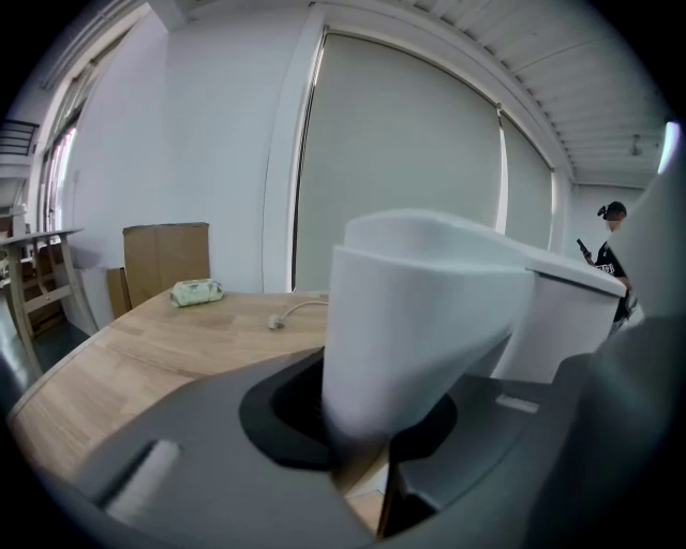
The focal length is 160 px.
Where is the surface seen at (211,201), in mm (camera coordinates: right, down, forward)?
(-562, -306, 549)

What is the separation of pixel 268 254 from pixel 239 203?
0.830ft

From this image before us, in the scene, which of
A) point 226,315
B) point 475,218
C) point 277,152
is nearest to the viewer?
point 226,315

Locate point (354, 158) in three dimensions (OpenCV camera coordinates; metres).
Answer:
(0.062, -0.620, 0.770)

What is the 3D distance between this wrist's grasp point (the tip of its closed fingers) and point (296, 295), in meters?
0.532

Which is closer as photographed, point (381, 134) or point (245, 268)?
point (245, 268)

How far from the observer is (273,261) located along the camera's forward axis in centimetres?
64.2

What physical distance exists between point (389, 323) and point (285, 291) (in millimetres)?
702

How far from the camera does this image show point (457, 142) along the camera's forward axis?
0.845m

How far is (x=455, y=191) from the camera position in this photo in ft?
3.057

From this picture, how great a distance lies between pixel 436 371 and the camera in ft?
0.169

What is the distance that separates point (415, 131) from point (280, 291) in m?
1.230

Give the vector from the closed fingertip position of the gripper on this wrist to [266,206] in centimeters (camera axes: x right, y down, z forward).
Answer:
(-31.3, -31.8, 47.7)

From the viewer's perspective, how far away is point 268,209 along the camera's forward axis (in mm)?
591

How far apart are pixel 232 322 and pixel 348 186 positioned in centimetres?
80.2

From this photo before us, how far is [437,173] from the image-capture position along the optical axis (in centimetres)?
87.7

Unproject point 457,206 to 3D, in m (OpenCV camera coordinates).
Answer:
(0.811, -0.468, 0.962)

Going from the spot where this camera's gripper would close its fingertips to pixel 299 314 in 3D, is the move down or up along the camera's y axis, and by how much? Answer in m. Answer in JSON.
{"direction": "down", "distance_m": 0.073}

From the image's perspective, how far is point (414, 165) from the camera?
2.753 feet

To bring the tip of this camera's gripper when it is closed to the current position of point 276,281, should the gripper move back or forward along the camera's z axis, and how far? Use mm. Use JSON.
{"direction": "forward", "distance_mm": 553}

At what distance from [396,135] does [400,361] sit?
1158mm

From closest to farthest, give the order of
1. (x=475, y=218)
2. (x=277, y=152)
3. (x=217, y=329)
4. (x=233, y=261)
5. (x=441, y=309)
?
(x=441, y=309)
(x=217, y=329)
(x=277, y=152)
(x=233, y=261)
(x=475, y=218)

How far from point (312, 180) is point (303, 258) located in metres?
0.411

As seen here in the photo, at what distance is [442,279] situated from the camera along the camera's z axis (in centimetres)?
4.8

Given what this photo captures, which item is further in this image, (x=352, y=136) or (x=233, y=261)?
(x=352, y=136)

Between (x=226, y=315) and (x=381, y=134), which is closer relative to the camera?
(x=226, y=315)

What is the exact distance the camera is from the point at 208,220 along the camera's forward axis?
1.859 ft
